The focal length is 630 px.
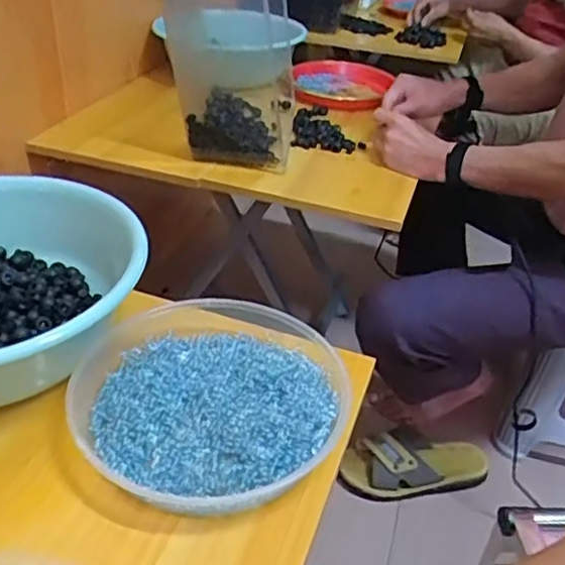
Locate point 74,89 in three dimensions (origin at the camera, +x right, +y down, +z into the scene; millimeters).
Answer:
(-376, -348, 1127)

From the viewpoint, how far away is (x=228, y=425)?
1.690 ft

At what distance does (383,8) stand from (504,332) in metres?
1.007

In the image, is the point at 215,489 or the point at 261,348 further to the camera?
the point at 261,348

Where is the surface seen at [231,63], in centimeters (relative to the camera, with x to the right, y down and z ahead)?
(-8.7, -37.6, 107.5)

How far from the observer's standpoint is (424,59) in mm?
1463

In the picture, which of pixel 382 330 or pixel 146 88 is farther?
pixel 146 88

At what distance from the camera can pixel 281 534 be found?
1.513 ft

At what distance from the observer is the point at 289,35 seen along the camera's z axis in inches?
46.52

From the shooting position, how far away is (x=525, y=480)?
1.135m

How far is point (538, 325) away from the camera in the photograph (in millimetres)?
915

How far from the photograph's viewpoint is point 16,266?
66.4 centimetres

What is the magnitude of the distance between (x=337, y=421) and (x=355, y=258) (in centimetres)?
116.3

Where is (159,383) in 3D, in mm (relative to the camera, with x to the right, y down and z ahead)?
(-106, 87, 543)

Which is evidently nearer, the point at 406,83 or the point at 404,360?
the point at 404,360

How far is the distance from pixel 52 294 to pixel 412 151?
54.6 cm

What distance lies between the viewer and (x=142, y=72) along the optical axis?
1187 mm

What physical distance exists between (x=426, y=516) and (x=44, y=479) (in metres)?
0.721

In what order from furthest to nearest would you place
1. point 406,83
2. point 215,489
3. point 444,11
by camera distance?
point 444,11, point 406,83, point 215,489

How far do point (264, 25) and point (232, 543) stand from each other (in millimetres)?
979

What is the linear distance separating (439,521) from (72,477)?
72.7 cm

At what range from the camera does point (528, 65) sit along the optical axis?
3.393 ft

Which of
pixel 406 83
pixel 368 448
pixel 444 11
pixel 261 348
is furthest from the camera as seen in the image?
pixel 444 11
